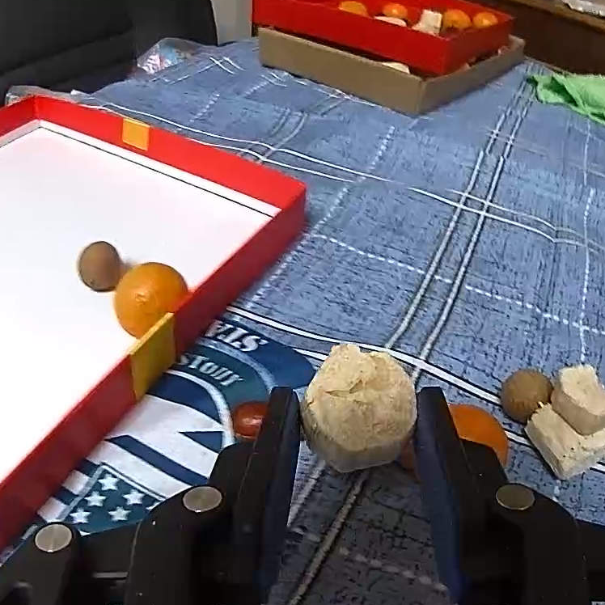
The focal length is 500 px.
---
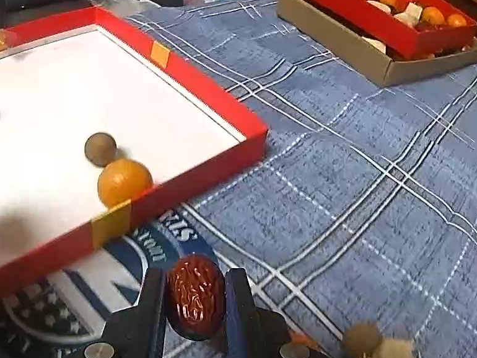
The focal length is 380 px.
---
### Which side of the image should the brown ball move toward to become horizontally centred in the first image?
right

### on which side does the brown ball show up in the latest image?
left

